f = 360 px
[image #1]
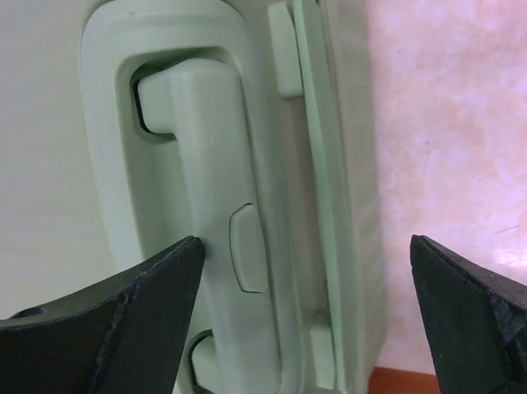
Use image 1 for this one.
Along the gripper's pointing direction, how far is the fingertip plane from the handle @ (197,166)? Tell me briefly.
0.9 inches along the approach axis.

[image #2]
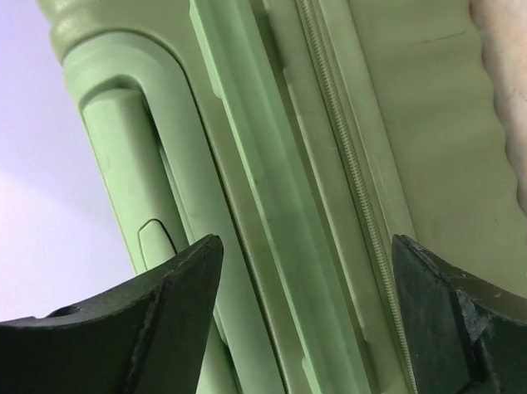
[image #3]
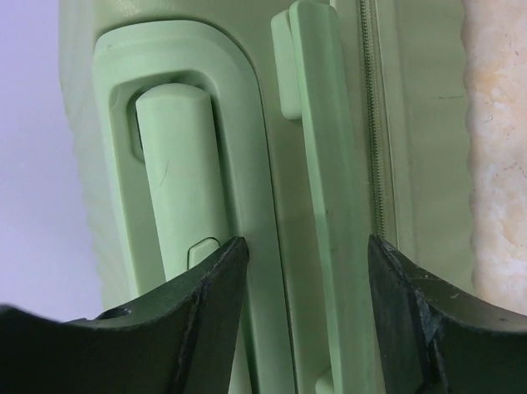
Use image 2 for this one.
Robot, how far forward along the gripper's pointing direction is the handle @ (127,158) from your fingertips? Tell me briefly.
Around 1.3 inches to go.

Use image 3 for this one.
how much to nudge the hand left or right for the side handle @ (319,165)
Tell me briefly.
Probably 0.2 inches right.

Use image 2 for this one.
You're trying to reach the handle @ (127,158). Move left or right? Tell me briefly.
Easy: left.

